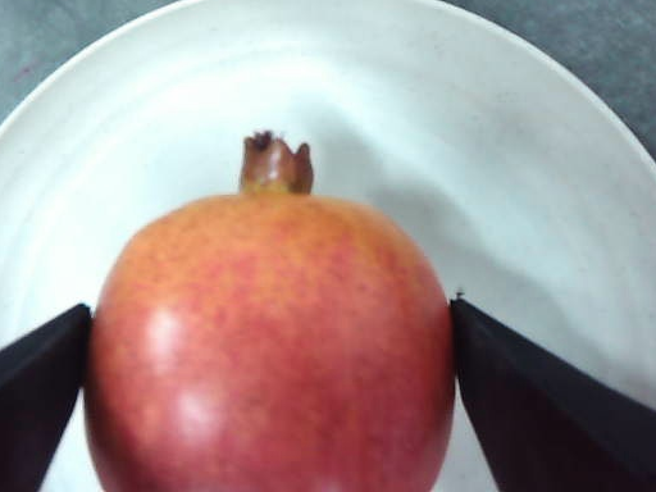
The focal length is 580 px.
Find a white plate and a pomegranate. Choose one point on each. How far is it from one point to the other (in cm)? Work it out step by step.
White plate: at (434, 119), depth: about 16.5 cm
Pomegranate: at (269, 341), depth: about 9.1 cm
Offset across the image: about 6.4 cm
Depth offset = 16.5 - 9.1 = 7.4 cm
Straight-line distance = sqrt(offset across the image^2 + depth offset^2) = sqrt(6.4^2 + 7.4^2) = 9.8 cm
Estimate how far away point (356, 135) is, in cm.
16.8
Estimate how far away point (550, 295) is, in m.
0.151
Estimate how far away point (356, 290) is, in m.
0.098
